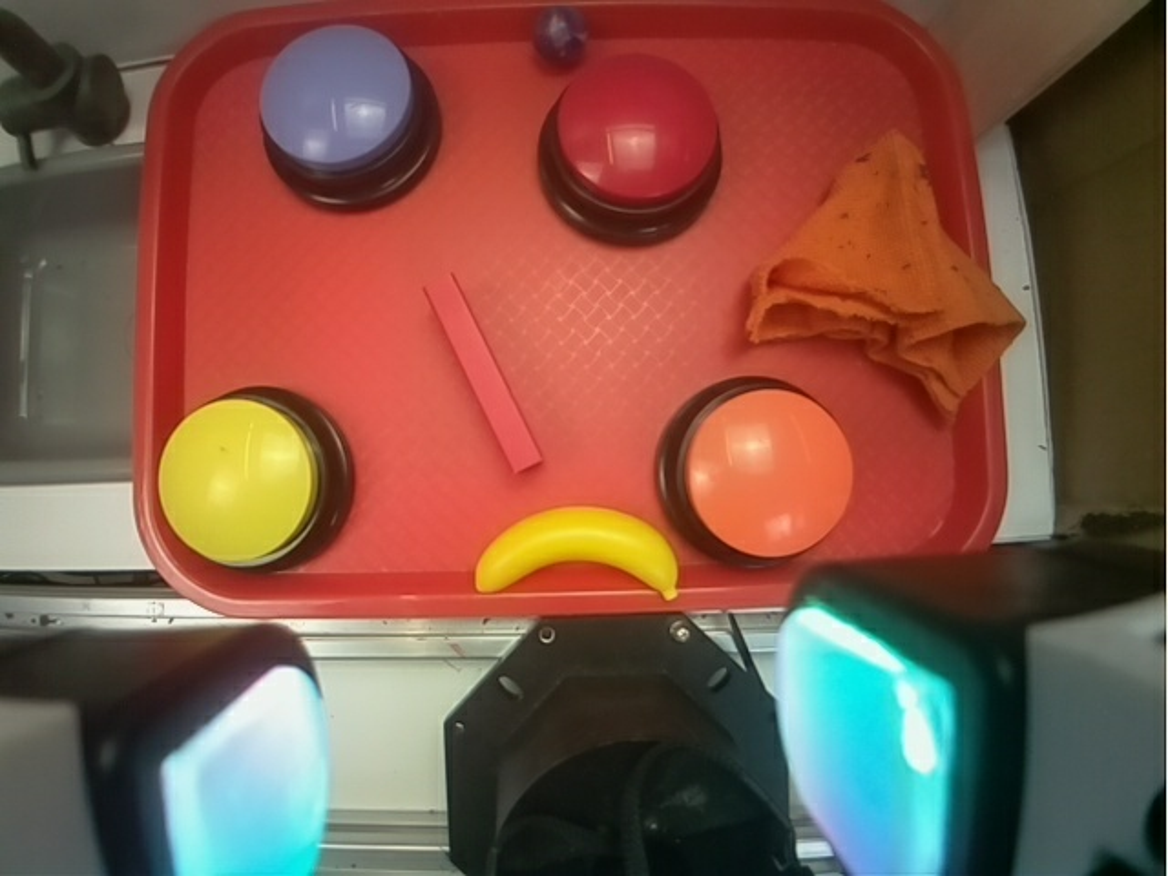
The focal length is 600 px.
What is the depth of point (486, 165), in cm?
31.5
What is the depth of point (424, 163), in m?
0.31
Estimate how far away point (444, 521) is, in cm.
30.9
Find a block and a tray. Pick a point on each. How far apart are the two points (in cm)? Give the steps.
Block: pixel (484, 375), depth ≈ 28.8 cm
Tray: pixel (603, 294), depth ≈ 31.2 cm
Gap in the image plane ≈ 7.4 cm
Depth gap = 31.2 - 28.8 = 2.4 cm
Total distance = √(gap in the image plane² + depth gap²) = √(7.4² + 2.4²) = 7.8 cm
